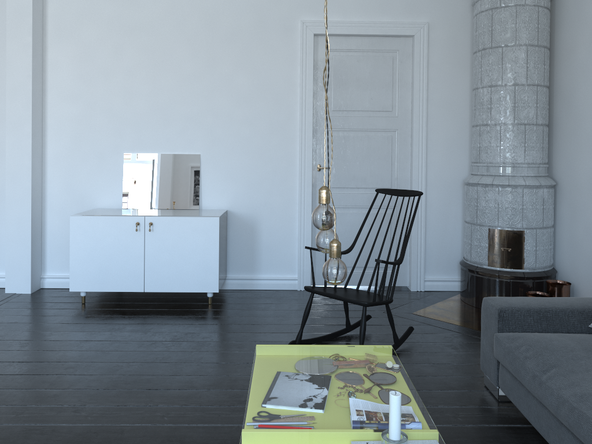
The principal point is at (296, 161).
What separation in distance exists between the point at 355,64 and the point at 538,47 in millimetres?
1534

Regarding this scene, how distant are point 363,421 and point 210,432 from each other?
8.28 meters

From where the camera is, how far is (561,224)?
413 centimetres

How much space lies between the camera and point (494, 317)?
2.59m

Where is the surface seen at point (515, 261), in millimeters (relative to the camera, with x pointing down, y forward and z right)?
(790, 4034, 1743)

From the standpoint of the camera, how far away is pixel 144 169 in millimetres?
4642

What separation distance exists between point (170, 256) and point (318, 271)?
1403 millimetres

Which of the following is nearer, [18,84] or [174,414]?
[174,414]

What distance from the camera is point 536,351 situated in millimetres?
2276

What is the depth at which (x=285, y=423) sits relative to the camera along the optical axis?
29.5 ft

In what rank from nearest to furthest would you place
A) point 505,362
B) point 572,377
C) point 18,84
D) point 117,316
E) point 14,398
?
point 572,377, point 505,362, point 14,398, point 117,316, point 18,84

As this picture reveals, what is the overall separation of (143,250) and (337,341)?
174cm

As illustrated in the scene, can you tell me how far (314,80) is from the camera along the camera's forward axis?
4.73 m

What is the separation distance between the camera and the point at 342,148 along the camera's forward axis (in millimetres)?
4741

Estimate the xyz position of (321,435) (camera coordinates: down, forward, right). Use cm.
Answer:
(495, 920, 47)

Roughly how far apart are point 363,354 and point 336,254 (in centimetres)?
904

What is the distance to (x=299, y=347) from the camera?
30.1 ft

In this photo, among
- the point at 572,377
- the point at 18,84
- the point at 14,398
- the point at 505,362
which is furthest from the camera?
the point at 18,84

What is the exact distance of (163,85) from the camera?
465 cm

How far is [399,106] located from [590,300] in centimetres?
247

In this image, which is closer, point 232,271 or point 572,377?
point 572,377

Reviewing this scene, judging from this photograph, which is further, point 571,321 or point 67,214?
point 67,214

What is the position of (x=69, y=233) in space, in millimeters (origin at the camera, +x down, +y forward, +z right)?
(658, 4657, -2076)
